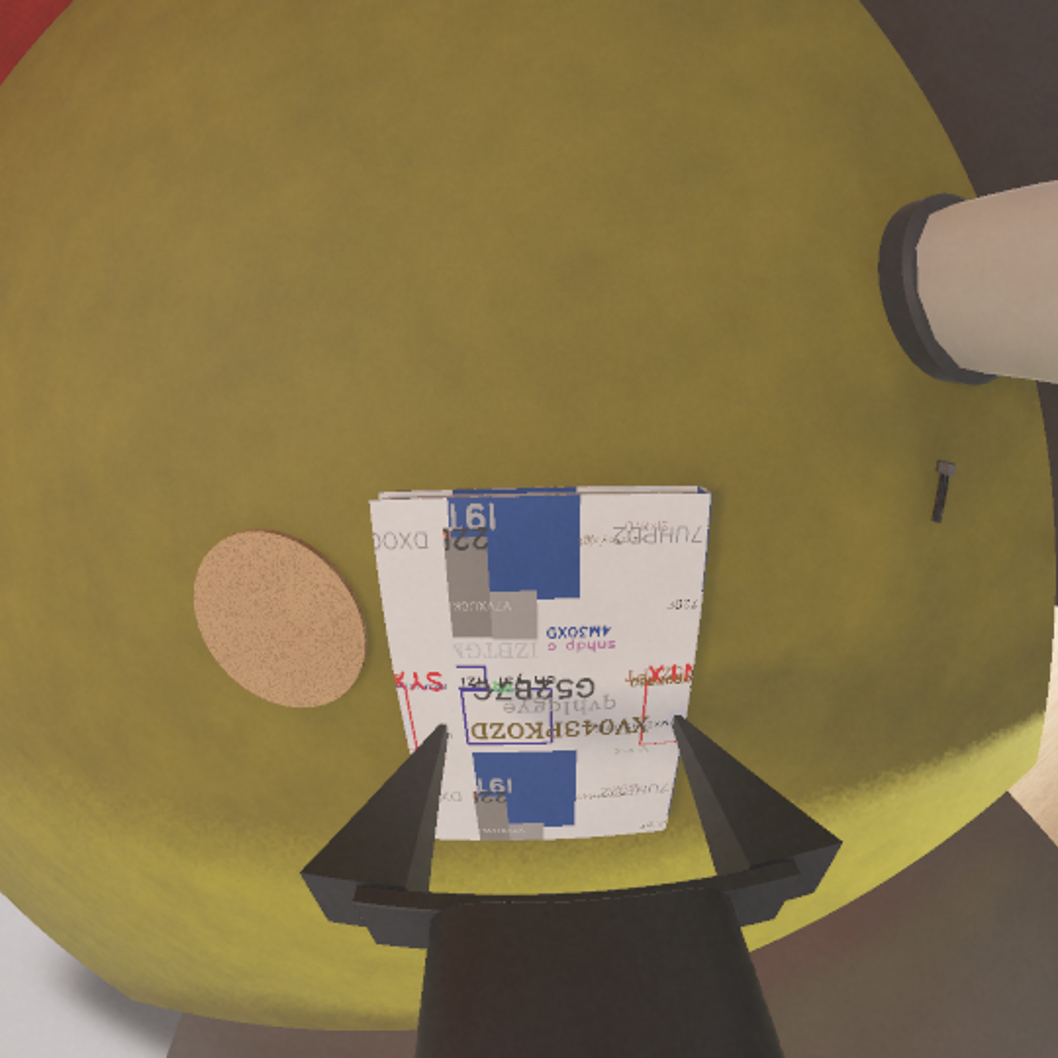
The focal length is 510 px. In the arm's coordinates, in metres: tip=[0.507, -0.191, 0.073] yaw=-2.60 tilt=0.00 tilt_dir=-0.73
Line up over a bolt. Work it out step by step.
Bolt: pixel (943, 488)
Going straight down, the gripper lands at: (557, 681)
Offset right in the picture ≈ 0.187 m
Offset up in the picture ≈ 0.081 m
Picture right, in the arm's axes = (cos(yaw), sin(yaw)) = (cos(-2.60), sin(-2.60)) = (-0.857, -0.516)
Picture up, in the arm's axes = (-sin(yaw), cos(yaw)) = (0.516, -0.857)
Move = offset right × picture right + offset up × picture up = 0.187 × (-0.857, -0.516) + 0.081 × (0.516, -0.857) = (-0.118, -0.166) m
Target = tip + move = (0.507, -0.191) + (-0.118, -0.166) = (0.389, -0.357) m
Length of the move = √((-0.118)² + (-0.166)²) = 0.204 m
Already lined up (within 0.02 m)? 0.204 ≥ 0.02, so no
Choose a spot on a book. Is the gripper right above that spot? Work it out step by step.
Book: pixel (545, 649)
Going straight down, the gripper lands at: (557, 681)
Offset right in the picture ≈ -0.005 m
Offset up in the picture ≈ 0.016 m
Picture right, in the arm's axes = (cos(yaw), sin(yaw)) = (cos(-2.60), sin(-2.60)) = (-0.857, -0.516)
Picture up, in the arm's axes = (-sin(yaw), cos(yaw)) = (0.516, -0.857)
Move = offset right × picture right + offset up × picture up = -0.005 × (-0.857, -0.516) + 0.016 × (0.516, -0.857) = (0.013, -0.011) m
Target = tip + move = (0.507, -0.191) + (0.013, -0.011) = (0.520, -0.202) m
Length of the move = √(0.013² + (-0.011)²) = 0.017 m
Lined up (within 0.02 m)? 0.017 < 0.02, so yes
